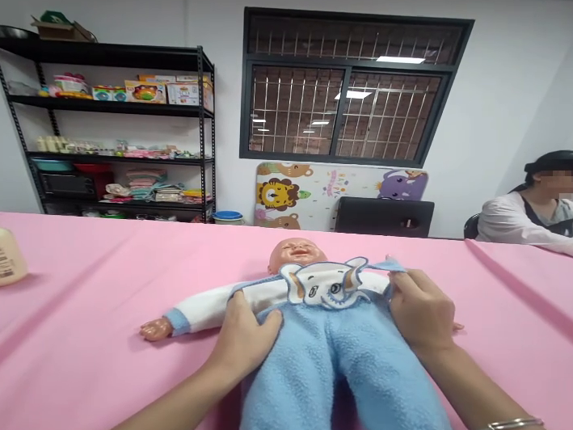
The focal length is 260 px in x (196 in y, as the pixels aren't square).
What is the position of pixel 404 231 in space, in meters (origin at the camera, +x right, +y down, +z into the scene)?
(1.221, 0.237, 2.760)

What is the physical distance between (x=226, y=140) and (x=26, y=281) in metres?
2.06

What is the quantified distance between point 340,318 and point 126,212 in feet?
8.74

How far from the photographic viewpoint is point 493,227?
46.86 inches

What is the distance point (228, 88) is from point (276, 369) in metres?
2.44

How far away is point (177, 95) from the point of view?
1.84 metres

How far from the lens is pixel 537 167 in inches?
46.34

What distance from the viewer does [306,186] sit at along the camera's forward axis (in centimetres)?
241.5

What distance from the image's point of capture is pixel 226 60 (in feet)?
6.78

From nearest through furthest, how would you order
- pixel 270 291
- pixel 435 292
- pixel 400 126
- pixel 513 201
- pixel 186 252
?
pixel 435 292 → pixel 270 291 → pixel 186 252 → pixel 513 201 → pixel 400 126

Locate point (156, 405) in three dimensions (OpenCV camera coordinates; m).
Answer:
(-0.108, 0.210, 0.196)

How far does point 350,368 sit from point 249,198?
2.19 m

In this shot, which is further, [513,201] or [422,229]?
[422,229]

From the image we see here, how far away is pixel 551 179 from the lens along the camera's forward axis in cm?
114.0

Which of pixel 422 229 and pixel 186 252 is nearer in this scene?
pixel 186 252

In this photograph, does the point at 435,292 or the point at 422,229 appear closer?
the point at 435,292

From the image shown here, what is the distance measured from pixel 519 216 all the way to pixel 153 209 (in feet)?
8.27

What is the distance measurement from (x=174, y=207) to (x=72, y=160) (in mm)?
983

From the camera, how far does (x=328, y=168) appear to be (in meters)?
2.45

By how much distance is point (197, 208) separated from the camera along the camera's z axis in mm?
2253

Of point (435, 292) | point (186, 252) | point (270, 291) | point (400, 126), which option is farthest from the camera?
point (400, 126)

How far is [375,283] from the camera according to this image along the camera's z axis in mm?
415

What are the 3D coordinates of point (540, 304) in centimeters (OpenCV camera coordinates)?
(46.6, 22.1, 49.4)
